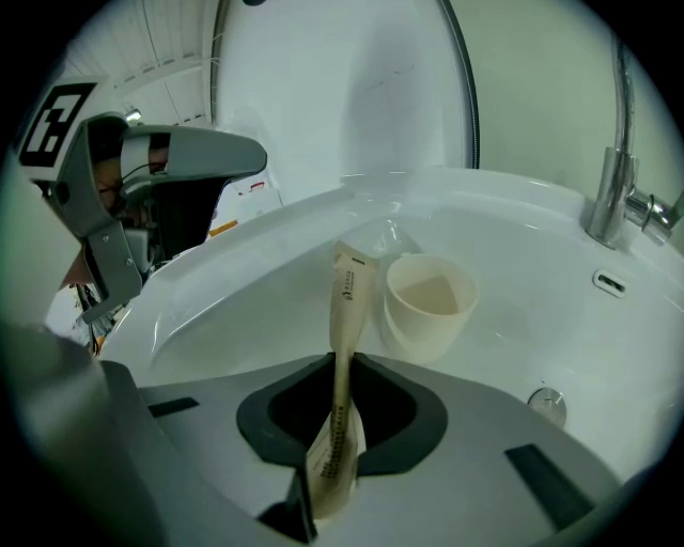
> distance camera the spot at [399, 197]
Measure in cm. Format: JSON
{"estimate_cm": 29.8}
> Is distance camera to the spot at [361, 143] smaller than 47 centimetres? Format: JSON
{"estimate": true}
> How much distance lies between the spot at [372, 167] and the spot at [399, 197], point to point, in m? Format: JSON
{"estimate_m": 0.114}
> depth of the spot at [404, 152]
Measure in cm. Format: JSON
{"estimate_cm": 26.4}
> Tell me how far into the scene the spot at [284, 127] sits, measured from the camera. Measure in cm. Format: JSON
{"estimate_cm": 52.4}
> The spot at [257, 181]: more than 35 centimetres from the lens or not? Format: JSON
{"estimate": true}
